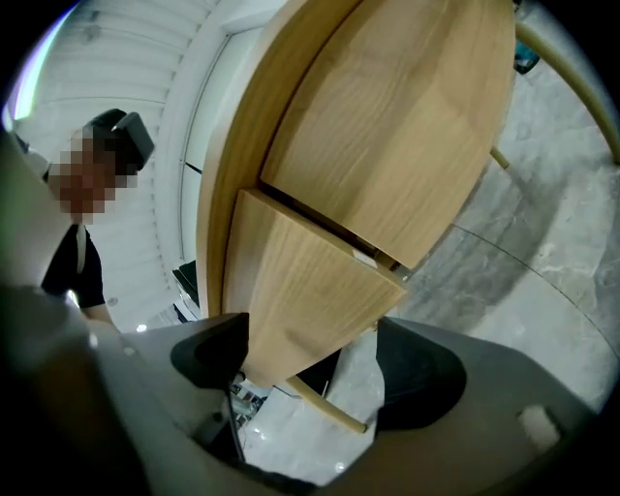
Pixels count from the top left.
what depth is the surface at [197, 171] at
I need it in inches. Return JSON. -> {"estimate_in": 54}
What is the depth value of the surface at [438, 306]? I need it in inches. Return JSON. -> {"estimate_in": 15}
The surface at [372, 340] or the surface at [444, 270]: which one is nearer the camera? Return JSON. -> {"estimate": "surface at [444, 270]"}
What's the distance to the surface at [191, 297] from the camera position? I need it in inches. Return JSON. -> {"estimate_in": 25}
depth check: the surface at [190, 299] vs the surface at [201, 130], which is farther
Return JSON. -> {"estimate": "surface at [201, 130]"}
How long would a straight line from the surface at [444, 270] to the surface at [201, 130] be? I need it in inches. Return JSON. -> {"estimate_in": 94}
